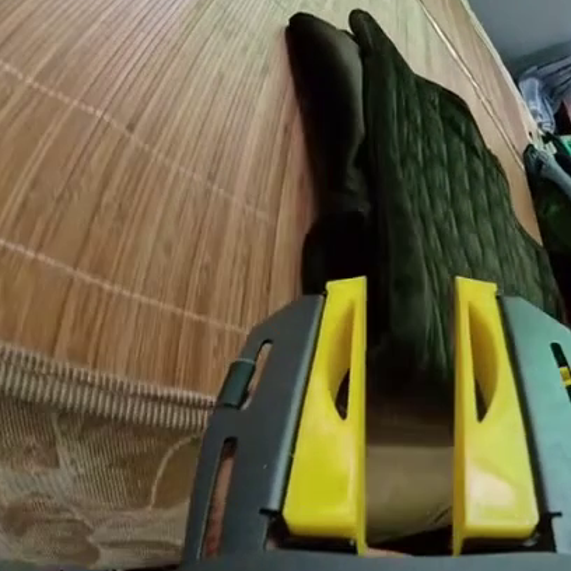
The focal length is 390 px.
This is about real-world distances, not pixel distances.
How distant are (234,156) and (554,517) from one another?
0.712ft

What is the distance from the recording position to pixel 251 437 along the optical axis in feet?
0.259

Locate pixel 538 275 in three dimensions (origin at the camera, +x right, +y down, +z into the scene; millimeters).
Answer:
(457, -21, 621)

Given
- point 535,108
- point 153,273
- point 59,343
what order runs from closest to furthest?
1. point 59,343
2. point 153,273
3. point 535,108

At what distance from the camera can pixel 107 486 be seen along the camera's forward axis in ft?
0.458

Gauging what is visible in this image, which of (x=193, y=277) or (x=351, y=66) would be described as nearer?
(x=193, y=277)

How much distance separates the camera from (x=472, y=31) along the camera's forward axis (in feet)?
3.579

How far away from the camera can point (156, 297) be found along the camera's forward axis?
0.543 feet

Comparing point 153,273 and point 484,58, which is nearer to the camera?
point 153,273

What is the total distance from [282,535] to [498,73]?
66.97 inches

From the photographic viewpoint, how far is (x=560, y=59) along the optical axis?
178.4cm

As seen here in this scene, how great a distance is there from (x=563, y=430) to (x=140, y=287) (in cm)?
15.4

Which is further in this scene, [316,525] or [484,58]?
[484,58]

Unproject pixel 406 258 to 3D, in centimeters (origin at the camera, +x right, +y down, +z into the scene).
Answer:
(7.0, -1.6, 22.2)

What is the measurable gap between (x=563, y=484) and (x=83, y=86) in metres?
0.220

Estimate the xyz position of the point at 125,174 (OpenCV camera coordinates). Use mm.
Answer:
(-72, -47, 169)

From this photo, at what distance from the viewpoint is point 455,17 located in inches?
36.45

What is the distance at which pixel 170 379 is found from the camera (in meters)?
0.158

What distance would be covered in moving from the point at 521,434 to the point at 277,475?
48 millimetres

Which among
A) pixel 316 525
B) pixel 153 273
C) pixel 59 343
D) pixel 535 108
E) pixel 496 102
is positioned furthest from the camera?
pixel 535 108

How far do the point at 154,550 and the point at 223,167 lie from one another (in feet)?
0.633

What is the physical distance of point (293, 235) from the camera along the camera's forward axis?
0.236 m

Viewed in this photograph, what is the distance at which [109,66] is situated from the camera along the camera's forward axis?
0.173m
